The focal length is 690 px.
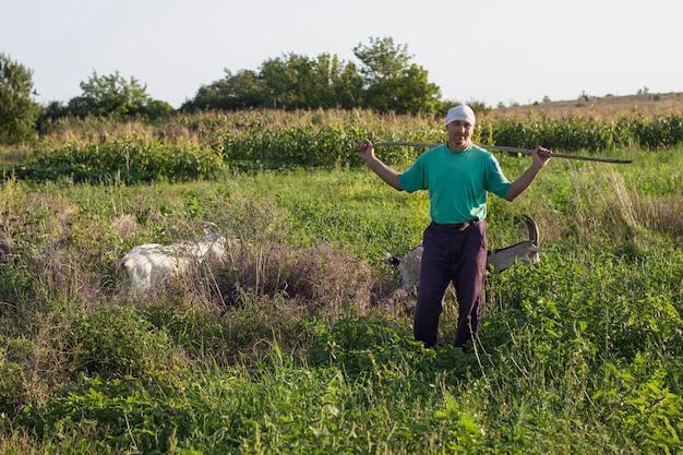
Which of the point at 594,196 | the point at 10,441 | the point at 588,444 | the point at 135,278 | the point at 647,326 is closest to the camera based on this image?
the point at 588,444

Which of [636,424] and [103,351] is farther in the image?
[103,351]

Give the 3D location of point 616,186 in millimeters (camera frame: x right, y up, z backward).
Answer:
(3453, 520, -8695)

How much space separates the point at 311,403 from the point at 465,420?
3.22 ft

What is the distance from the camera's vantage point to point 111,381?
4754 millimetres

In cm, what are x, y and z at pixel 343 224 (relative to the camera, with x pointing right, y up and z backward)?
(2, 4, -912)

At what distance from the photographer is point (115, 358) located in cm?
492

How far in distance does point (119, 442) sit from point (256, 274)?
239cm

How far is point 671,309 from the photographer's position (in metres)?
4.74

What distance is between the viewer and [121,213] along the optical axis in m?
8.58

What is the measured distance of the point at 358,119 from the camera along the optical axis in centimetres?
1945

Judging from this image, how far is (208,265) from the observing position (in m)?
6.25

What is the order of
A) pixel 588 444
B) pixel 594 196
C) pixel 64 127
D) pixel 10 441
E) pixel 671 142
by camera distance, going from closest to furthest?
pixel 588 444 → pixel 10 441 → pixel 594 196 → pixel 671 142 → pixel 64 127

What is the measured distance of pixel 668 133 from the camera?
61.1ft

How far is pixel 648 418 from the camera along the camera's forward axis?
3.56m

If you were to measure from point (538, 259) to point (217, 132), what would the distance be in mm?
12924

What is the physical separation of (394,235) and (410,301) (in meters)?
2.28

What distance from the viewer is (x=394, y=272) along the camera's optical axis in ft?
22.3

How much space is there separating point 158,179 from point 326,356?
1081 centimetres

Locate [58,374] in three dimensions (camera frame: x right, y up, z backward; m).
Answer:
(-1.96, -1.02, -4.81)

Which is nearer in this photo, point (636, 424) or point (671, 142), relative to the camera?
point (636, 424)

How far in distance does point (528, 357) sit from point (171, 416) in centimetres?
228

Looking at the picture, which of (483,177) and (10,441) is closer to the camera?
(10,441)
